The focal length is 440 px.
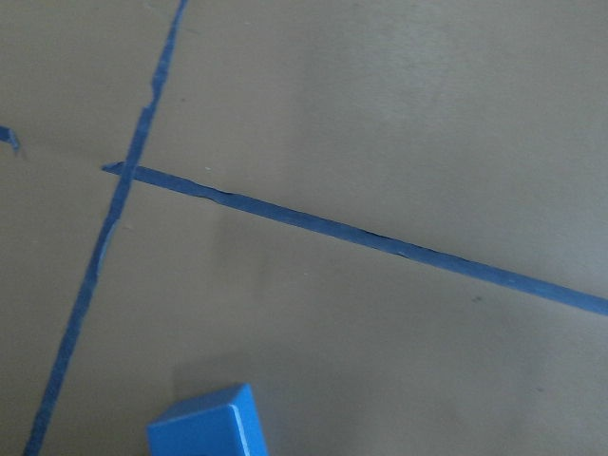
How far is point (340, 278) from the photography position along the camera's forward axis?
28.3 cm

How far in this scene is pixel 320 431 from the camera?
27.2 cm

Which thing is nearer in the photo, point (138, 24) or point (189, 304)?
point (189, 304)

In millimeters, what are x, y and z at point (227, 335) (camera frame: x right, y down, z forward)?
(-50, 70, 281)

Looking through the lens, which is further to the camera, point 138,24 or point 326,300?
point 138,24

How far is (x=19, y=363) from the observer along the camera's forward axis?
284 millimetres

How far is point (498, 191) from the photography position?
0.934ft

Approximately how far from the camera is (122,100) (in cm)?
30.2

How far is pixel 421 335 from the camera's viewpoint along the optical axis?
27.7 centimetres

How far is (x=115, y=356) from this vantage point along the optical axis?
0.282 metres

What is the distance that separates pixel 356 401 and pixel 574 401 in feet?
0.438

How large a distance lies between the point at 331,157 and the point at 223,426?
173 mm

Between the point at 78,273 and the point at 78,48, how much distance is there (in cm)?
15.7

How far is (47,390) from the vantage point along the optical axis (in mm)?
281

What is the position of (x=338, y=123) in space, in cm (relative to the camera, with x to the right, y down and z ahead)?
(2.2, -6.9, 29.4)

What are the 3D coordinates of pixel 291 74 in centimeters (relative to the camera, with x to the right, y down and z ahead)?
(-1.0, -10.4, 29.9)

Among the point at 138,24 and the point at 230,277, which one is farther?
the point at 138,24

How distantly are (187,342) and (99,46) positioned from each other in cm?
21.4

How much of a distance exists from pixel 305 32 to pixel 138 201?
16.2 centimetres

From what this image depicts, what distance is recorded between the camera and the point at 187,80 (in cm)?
30.2

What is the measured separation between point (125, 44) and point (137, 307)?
182mm
